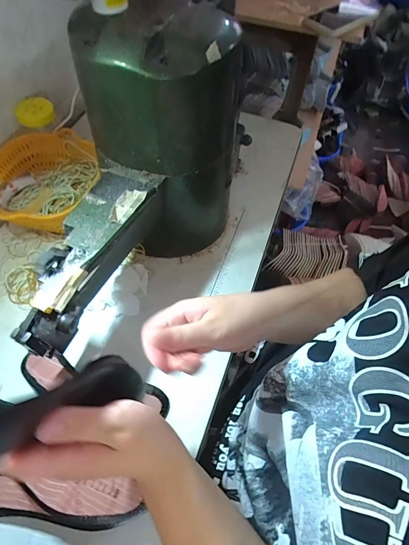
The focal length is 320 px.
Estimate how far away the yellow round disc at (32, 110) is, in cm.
62.0
